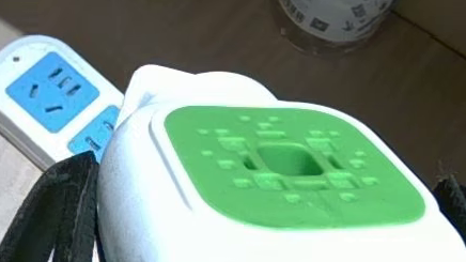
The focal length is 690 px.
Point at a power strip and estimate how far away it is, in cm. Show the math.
Location: (55, 105)
Endpoints: (14, 145), (86, 61)
Apparent size = sqrt((86 - 14)**2 + (145 - 61)**2) = 111 px
Actual size ~ 5.7 cm
Distance from the camera = focal length * actual size / apparent size = 690 * 5.7 / 111 = 35.4 cm
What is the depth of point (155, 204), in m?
0.093
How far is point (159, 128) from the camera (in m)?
0.104
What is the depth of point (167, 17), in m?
0.414
